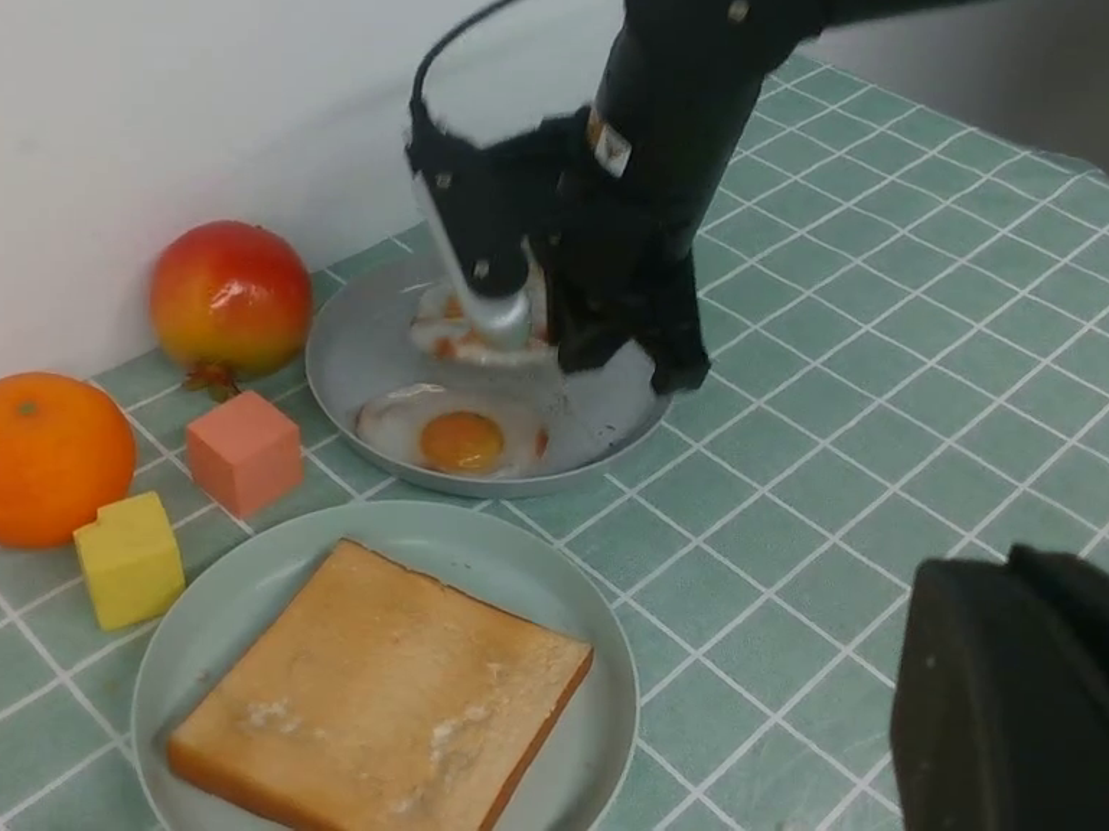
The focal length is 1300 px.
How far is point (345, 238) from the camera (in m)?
0.748
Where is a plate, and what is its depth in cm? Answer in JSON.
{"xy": [466, 547], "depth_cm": 58.3}
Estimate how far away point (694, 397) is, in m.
0.686
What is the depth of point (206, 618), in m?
0.535
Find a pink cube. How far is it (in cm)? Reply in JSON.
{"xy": [241, 436], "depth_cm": 57.5}
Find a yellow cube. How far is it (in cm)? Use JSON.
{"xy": [126, 540], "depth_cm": 52.3}
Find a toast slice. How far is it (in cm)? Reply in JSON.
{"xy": [369, 727], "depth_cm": 47.3}
